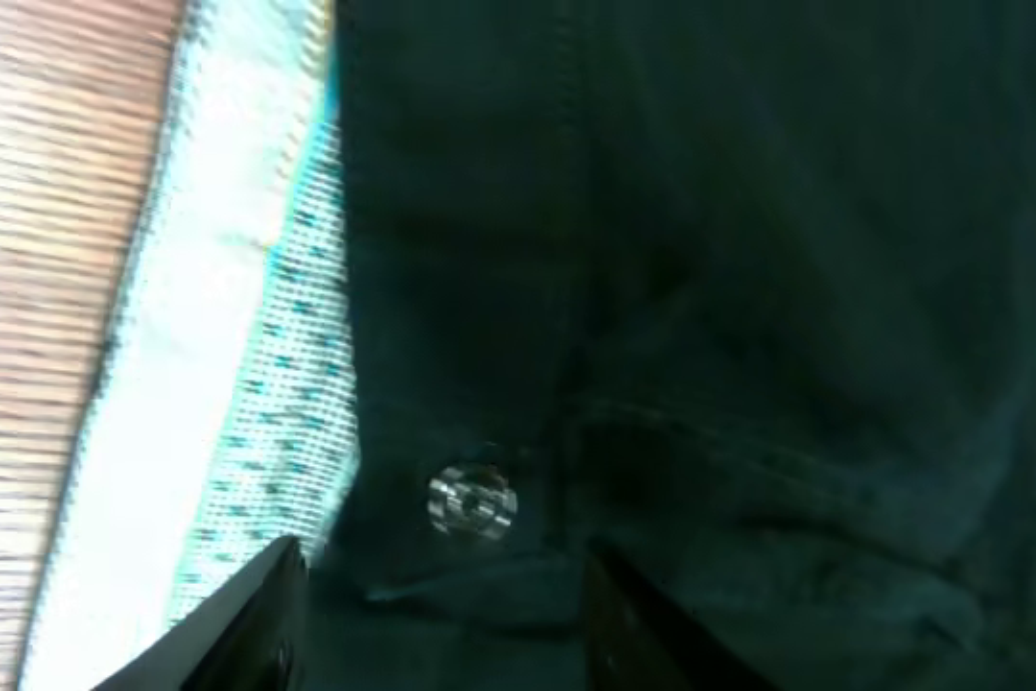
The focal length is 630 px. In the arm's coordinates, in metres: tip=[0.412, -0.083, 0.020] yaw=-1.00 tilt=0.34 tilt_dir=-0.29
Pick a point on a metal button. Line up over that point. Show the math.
Metal button: pixel (474, 505)
Going straight down, the gripper lands at: (406, 486)
Gap right in the image ≈ 0.013 m
Gap up in the image ≈ -0.005 m
Image right, in the arm's axes = (cos(yaw), sin(yaw)) = (cos(-1.00), sin(-1.00)) = (0.540, -0.841)
Image up, in the arm's axes = (-sin(yaw), cos(yaw)) = (0.841, 0.540)
Move = gap right × image right + gap up × image up = 0.013 × (0.540, -0.841) + (-0.005) × (0.841, 0.540) = (0.003, -0.014) m
New position = tip + move = (0.412, -0.083) + (0.003, -0.014) = (0.415, -0.097) m
Length of the move = √(0.003² + (-0.014)²) = 0.014 m
Lined up before the move (within 0.02 m)? 0.014 < 0.02, so yes
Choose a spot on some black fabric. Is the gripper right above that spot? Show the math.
Black fabric: pixel (705, 200)
Going straight down, the gripper lands at: (406, 486)
Gap right in the image ≈ 0.061 m
Gap up in the image ≈ 0.055 m
Image right, in the arm's axes = (cos(yaw), sin(yaw)) = (cos(-1.00), sin(-1.00)) = (0.540, -0.841)
Image up, in the arm's axes = (-sin(yaw), cos(yaw)) = (0.841, 0.540)
Move = gap right × image right + gap up × image up = 0.061 × (0.540, -0.841) + 0.055 × (0.841, 0.540) = (0.079, -0.022) m
New position = tip + move = (0.412, -0.083) + (0.079, -0.022) = (0.491, -0.105) m
Length of the move = √(0.079² + (-0.022)²) = 0.082 m
Lined up (within 0.02 m)? 0.082 ≥ 0.02, so no
